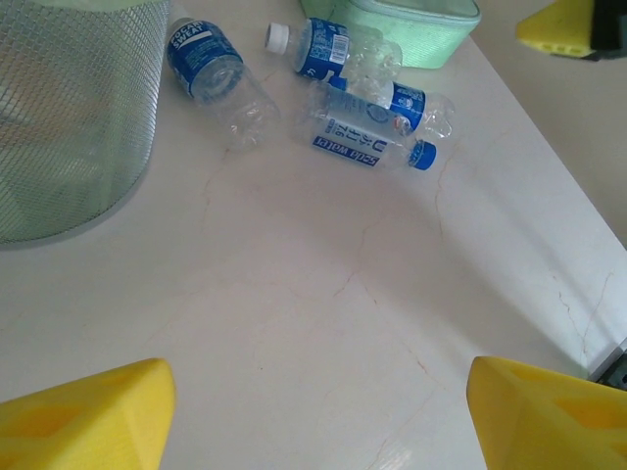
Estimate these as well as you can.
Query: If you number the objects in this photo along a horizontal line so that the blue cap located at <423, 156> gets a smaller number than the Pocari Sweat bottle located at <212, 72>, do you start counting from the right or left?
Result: right
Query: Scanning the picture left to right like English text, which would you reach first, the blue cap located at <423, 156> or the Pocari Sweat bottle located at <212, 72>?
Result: the Pocari Sweat bottle
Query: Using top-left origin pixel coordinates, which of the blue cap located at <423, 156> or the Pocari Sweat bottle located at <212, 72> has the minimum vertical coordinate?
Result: the Pocari Sweat bottle
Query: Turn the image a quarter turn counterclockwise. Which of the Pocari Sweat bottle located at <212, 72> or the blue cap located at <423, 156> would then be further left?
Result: the Pocari Sweat bottle
